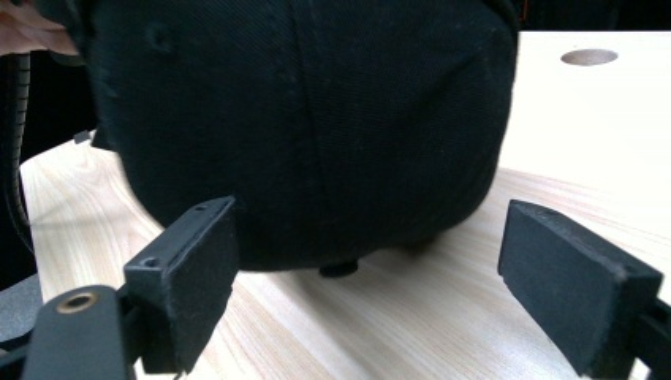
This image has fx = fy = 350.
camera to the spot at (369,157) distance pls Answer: 11.9 cm.
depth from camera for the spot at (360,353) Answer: 16.5 cm.
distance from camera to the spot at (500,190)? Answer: 23.2 cm.
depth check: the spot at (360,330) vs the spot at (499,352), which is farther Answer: The spot at (360,330).
